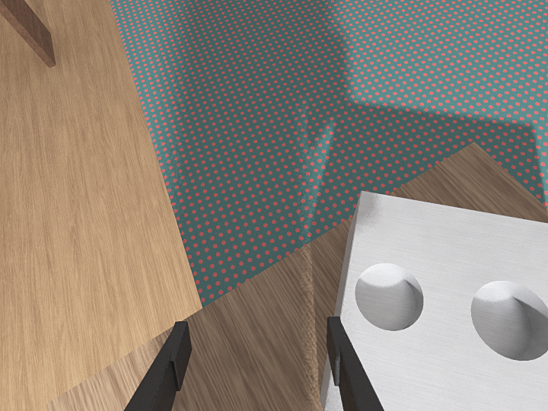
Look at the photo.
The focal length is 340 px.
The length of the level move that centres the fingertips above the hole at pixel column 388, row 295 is 2.9 inches.
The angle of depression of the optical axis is 65°.
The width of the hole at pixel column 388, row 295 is 1.5 inches.
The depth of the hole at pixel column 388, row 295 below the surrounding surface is 0.6 inches.
